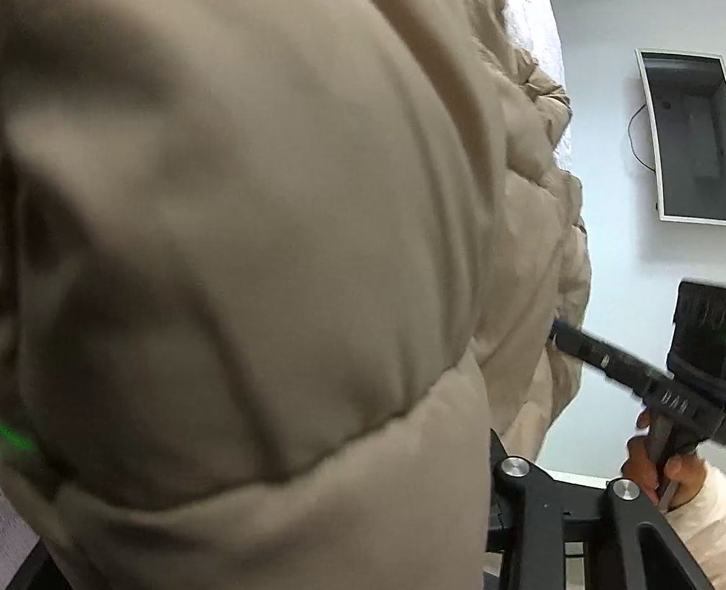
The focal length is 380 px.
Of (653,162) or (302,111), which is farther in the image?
(653,162)

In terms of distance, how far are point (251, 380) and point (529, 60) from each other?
0.34 metres

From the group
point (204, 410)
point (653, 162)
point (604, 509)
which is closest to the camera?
point (204, 410)

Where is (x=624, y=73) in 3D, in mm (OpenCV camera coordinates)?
(1070, -901, 1079)

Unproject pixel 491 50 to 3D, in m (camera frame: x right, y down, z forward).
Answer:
(0.051, -0.097, 0.122)

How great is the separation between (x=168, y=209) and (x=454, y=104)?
0.06 m

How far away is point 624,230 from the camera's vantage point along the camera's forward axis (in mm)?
1236

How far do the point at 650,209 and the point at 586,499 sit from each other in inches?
62.18

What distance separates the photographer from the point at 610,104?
3.797 ft

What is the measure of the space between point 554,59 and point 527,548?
3.034ft

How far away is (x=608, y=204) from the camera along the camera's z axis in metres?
1.26

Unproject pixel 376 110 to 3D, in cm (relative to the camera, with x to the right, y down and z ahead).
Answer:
(0.2, -2.8, 5.4)

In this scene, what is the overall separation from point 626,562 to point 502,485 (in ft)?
0.11

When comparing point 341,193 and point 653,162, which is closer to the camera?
point 341,193

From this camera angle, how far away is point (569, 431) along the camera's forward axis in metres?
1.45

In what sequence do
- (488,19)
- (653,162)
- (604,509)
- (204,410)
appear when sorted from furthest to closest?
1. (653,162)
2. (488,19)
3. (604,509)
4. (204,410)

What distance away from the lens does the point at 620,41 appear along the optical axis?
3.419ft

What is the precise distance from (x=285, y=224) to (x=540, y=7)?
980 mm

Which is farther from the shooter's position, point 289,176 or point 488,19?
point 488,19

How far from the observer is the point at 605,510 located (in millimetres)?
62

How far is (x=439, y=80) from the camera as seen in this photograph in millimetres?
69

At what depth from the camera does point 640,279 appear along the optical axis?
1222 millimetres

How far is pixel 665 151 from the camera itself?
103.7 cm
